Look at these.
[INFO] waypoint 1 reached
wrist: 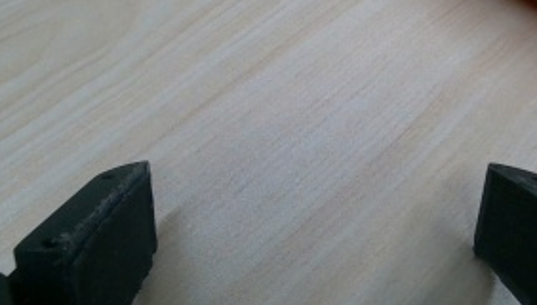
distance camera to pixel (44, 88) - 13.3 centimeters
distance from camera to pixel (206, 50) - 13.9 centimeters
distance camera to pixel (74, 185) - 11.7 centimeters
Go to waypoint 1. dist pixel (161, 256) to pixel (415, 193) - 7.0 centimeters
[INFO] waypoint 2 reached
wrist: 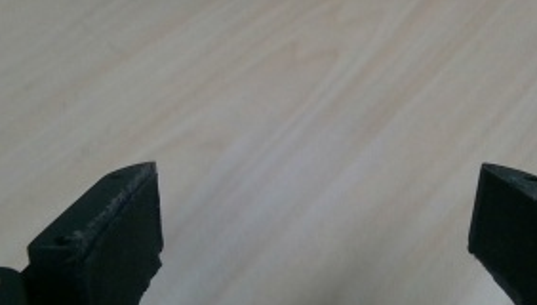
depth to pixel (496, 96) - 20.6 centimeters
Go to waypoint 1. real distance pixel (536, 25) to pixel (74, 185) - 15.9 centimeters
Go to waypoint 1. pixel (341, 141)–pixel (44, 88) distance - 9.5 centimeters
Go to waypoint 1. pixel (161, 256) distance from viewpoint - 10.6 centimeters
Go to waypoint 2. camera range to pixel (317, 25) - 24.0 centimeters
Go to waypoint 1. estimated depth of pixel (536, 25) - 14.1 centimeters
